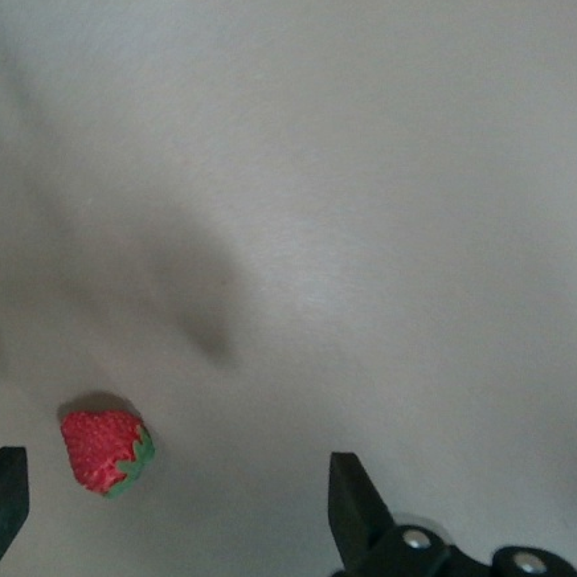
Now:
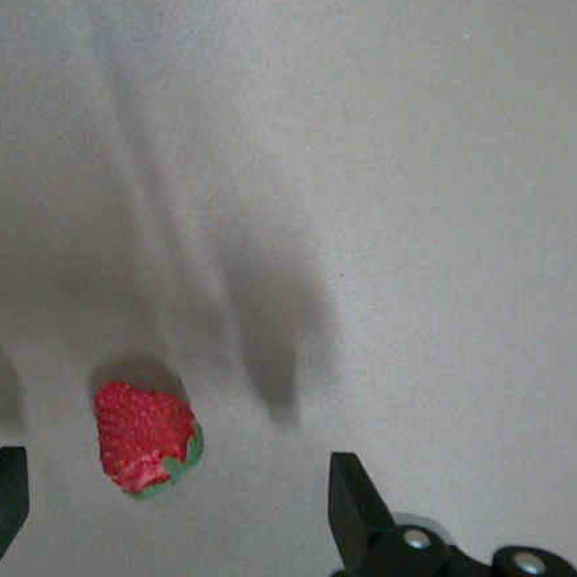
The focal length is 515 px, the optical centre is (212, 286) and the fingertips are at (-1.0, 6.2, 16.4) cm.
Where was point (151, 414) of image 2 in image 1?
[101, 432]
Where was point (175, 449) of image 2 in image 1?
[125, 453]
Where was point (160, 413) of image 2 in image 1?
[108, 429]
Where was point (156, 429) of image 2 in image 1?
[107, 442]
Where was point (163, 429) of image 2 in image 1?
[112, 440]
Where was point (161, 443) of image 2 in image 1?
[113, 451]
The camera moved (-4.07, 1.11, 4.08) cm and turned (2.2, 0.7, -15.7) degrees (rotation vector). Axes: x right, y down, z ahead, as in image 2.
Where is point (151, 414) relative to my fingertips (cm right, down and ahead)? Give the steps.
In image 1: (101, 432)
Lens distortion: small
Without the rotation = (101, 432) rotated by (-2.2, -0.7, 15.7) degrees = (55, 417)
Disparity in x = 55 - 151 = -96 px
Pixels from centre = 55 - 212 = -157 px
Depth = (focal length * move right - pixels from centre * move ahead) / disparity = (515 * (-4.07) - (-157) * 4.08) / (-96) = (-2096.05 - (-640.56)) / (-96) = -1455.49 / (-96) = 15.2 cm
Right of the camera = (x - centre x) * depth / focal length = (151 - 212) * 15.2 / 515 = -1.8 cm
Down from the camera = (y - centre y) * depth / focal length = (414 - 286) * 15.2 / 515 = 3.8 cm
Offset = (right, down, depth) - fingertips = (-1.8, 3.8, 15.2) - (-1.0, 6.2, 16.4) = (-0.8, -2.4, -1.2) cm
Between the fingers? no
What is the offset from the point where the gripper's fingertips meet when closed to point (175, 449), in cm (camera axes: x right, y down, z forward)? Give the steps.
In image 1: (125, 453)
Lens distortion: small
Without the rotation = (125, 453) rotated by (-2.2, -0.7, 15.7) degrees = (72, 444)
Disparity in x = 72 - 175 = -103 px
Pixels from centre = 72 - 212 = -140 px
Depth = (focal length * move right - pixels from centre * move ahead) / disparity = (515 * (-4.07) - (-140) * 4.08) / (-103) = (-2096.05 - (-571.2)) / (-103) = -1524.85 / (-103) = 14.8 cm
Right of the camera = (x - centre x) * depth / focal length = (175 - 212) * 14.8 / 515 = -1.1 cm
Down from the camera = (y - centre y) * depth / focal length = (449 - 286) * 14.8 / 515 = 4.7 cm
Offset = (right, down, depth) - fingertips = (-1.1, 4.7, 14.8) - (-1.0, 6.2, 16.4) = (-0.1, -1.5, -1.6) cm
Between the fingers? maybe
